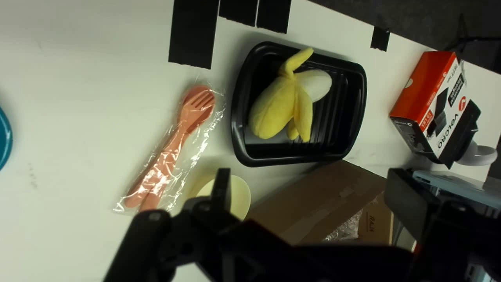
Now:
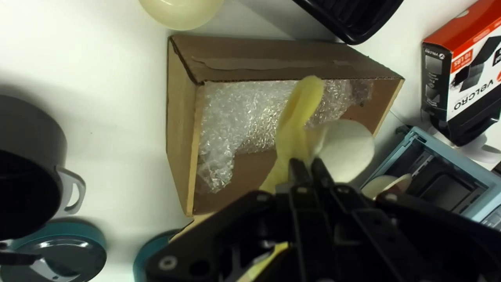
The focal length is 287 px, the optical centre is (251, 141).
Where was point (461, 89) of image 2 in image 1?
[436, 134]
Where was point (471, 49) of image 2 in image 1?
[429, 110]
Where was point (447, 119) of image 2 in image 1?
[437, 156]
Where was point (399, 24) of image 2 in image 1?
[367, 117]
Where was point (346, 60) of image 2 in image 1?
[348, 186]
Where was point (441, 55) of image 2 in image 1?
[409, 124]
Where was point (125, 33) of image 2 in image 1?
hidden
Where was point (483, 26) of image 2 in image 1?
[429, 91]
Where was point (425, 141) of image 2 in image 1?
[429, 181]
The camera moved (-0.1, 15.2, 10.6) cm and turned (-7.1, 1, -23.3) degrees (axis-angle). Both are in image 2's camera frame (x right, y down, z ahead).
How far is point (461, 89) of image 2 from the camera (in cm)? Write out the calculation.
Same point in image 1: (436, 134)
Lens distortion: small
With the camera's turn undone = (436, 134) rotated by (7.1, -1, 23.3) degrees = (423, 171)
Disparity in y = 171 - 89 = 82 px
Pixels from centre = 171 - 141 = 30 px
Depth = (focal length · move down - pixels from centre · move ahead) / disparity = (287 · 15.2 - 30 · 10.6) / 82 = (4362.4 - 318) / 82 = 4044.4 / 82 = 49.3 cm
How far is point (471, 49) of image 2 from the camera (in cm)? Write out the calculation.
Same point in image 1: (429, 110)
Lens distortion: small
With the camera's turn undone = (429, 110) rotated by (7.1, -1, 23.3) degrees = (428, 147)
Disparity in y = 147 - 49 = 98 px
Pixels from centre = 147 - 141 = 6 px
Depth = (focal length · move down - pixels from centre · move ahead) / disparity = (287 · 15.2 - 6 · 10.6) / 98 = (4362.4 - 63.6) / 98 = 4298.8 / 98 = 43.9 cm
